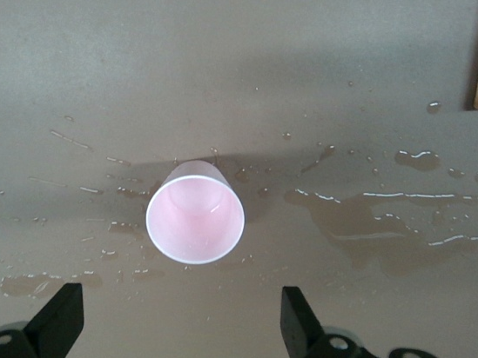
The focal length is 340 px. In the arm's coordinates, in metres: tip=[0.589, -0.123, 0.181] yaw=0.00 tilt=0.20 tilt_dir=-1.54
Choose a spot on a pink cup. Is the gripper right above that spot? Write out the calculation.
Pink cup: pixel (194, 212)
Spot straight below the gripper: (192, 187)
Offset right in the image: about 0.002 m
Offset up in the image: about -0.026 m
Image right, in the arm's axes = (cos(yaw), sin(yaw)) = (cos(0.00), sin(0.00)) = (1.000, 0.000)
Image up, in the arm's axes = (-sin(yaw), cos(yaw)) = (0.000, 1.000)
Move = offset right * image right + offset up * image up = 0.002 * (1.000, 0.000) + (-0.026) * (0.000, 1.000) = (0.002, -0.026) m
Goal = tip + move = (0.589, -0.123) + (0.002, -0.026) = (0.591, -0.149) m
Length of the move = sqrt(0.002^2 + (-0.026)^2) = 0.026 m
Lined up (within 0.02 m)? 0.026 >= 0.02, so no
